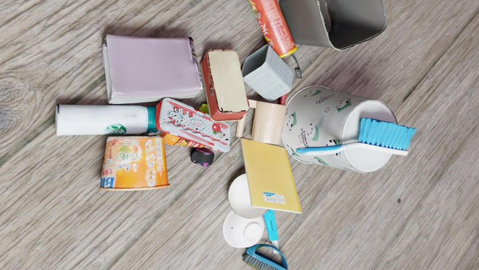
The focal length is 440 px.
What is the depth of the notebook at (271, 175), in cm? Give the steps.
Endpoints: (241, 138), (300, 213)
Actual span ≈ 24.5 cm
Apparent span = √((300 − 241)² + (213 − 138)²) = 95 px
Depth = focal length × actual span / apparent span = 440 × 24.5 / 95 = 113.5 cm
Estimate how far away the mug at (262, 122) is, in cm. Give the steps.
Endpoints: (237, 121), (282, 129)
Actual span ≈ 12.1 cm
Apparent span = √((282 − 237)² + (129 − 121)²) = 46 px
Depth = focal length × actual span / apparent span = 440 × 12.1 / 46 = 115.7 cm
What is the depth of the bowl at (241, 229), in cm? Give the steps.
Endpoints: (222, 228), (265, 228)
Actual span ≈ 11.2 cm
Apparent span = 265 − 222 = 43 px
Depth = focal length × actual span / apparent span = 440 × 11.2 / 43 = 114.6 cm
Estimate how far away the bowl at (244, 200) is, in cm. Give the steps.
Endpoints: (234, 179), (257, 217)
Actual span ≈ 11.6 cm
Apparent span = √((257 − 234)² + (217 − 179)²) = 44 px
Depth = focal length × actual span / apparent span = 440 × 11.6 / 44 = 116.0 cm
